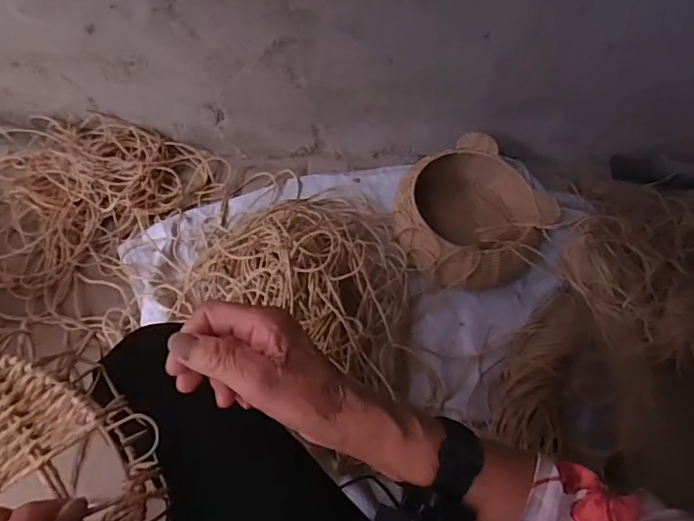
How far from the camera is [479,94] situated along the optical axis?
45.35 inches

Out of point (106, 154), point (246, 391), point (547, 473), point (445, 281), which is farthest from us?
point (106, 154)

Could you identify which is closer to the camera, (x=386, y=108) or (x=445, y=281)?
(x=445, y=281)

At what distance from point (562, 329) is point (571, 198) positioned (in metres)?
0.36

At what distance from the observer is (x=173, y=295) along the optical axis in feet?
3.29

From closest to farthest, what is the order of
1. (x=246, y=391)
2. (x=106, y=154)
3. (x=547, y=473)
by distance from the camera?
(x=246, y=391) → (x=547, y=473) → (x=106, y=154)

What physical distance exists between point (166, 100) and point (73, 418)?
93.0 centimetres

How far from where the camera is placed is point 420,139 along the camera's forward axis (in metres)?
1.25

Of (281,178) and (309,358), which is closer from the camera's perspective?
(309,358)

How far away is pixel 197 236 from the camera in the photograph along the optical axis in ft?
3.62

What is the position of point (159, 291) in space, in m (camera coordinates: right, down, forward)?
(-0.366, 0.061, 0.991)

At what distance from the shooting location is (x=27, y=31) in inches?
37.45

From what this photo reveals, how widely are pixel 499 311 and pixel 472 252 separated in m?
0.20

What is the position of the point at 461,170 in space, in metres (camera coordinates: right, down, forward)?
(0.284, -0.222, 1.228)

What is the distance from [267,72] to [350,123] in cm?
24.4

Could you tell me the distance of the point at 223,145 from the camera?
1210mm

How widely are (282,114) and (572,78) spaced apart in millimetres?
866

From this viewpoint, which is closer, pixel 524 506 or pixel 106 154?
pixel 524 506

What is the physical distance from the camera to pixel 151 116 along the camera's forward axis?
3.783ft

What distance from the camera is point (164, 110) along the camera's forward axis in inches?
45.03

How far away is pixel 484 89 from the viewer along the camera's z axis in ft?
3.73

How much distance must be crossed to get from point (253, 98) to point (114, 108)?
307 millimetres

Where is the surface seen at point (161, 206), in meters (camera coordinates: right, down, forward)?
(-0.415, -0.122, 1.138)
